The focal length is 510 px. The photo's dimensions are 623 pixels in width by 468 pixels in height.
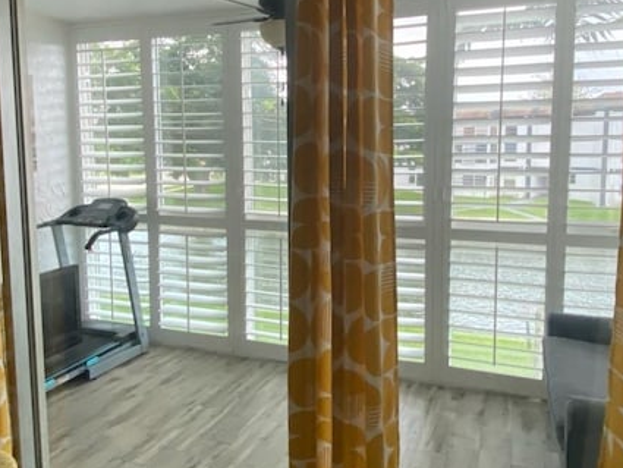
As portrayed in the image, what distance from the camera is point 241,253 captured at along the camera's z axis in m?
3.48

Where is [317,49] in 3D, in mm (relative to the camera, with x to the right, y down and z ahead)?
(15, -452, 1227)

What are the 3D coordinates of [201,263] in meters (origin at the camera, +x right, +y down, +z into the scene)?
(-0.75, 0.20, 3.56)

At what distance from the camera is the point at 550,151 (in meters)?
2.65

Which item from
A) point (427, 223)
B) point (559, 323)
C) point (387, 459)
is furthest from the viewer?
point (427, 223)

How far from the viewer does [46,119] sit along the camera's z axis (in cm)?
363

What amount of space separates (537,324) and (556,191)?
28.6 inches

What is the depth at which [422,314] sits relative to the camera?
9.92ft

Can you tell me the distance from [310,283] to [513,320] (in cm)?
189

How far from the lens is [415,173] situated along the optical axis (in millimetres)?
2946

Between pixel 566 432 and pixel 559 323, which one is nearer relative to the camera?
pixel 566 432

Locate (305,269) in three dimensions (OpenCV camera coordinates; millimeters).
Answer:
(-14, 88, 1317)

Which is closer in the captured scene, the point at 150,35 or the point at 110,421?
the point at 110,421

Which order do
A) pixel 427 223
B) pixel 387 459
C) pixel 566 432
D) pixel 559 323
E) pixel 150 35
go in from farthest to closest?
pixel 150 35 > pixel 427 223 > pixel 559 323 > pixel 566 432 > pixel 387 459

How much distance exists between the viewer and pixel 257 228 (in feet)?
11.2

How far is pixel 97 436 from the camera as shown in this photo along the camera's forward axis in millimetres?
2641

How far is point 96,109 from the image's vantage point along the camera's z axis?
3.71 meters

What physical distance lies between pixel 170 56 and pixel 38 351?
219 centimetres

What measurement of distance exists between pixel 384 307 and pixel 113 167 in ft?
9.76

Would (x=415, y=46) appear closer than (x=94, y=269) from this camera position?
Yes

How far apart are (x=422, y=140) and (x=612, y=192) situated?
1.00 m

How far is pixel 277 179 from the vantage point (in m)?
3.26

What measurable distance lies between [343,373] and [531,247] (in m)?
1.86
